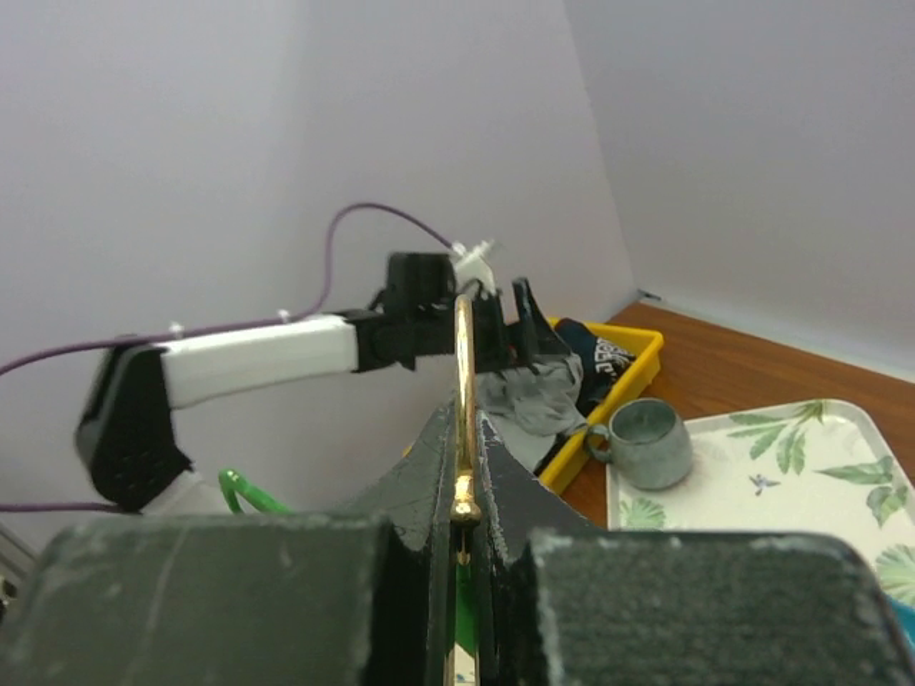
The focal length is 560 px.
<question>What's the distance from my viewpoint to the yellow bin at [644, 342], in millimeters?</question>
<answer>About 867 millimeters from the camera.</answer>
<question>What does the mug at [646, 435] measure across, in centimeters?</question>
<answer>Around 9.8 centimeters, I'd say.</answer>
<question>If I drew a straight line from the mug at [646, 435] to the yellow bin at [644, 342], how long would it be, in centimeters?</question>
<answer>22.1 centimeters</answer>
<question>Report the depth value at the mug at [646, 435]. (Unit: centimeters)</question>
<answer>Maybe 68.8 centimeters.</answer>
